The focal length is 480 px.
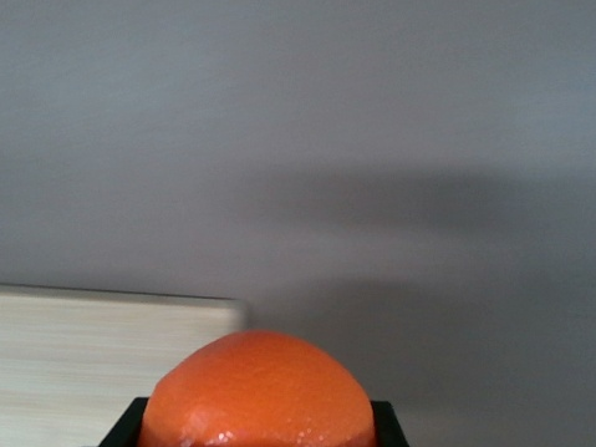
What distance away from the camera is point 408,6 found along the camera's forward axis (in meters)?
0.239

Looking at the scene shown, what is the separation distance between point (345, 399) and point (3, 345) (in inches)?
8.12

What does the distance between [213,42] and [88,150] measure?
0.082 m

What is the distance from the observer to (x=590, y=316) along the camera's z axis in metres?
0.267

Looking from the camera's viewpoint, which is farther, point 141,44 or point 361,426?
point 141,44

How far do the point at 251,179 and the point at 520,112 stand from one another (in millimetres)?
141

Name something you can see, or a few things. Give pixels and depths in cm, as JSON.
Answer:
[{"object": "orange", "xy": [254, 441], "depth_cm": 11.7}]

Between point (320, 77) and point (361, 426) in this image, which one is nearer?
point (361, 426)

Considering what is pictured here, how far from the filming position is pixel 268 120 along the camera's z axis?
0.246 metres

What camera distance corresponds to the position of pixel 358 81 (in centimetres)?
24.4

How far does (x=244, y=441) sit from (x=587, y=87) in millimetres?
240

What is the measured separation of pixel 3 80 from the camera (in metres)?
0.240

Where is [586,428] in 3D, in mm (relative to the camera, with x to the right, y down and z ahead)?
(171, 122, 278)

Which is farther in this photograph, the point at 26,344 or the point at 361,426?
the point at 26,344

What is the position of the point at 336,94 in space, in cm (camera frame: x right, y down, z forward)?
(1.9, -6.4, 24.5)

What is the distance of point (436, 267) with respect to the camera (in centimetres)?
26.0

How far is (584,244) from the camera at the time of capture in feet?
0.854

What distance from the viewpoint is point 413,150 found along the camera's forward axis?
25.0 cm
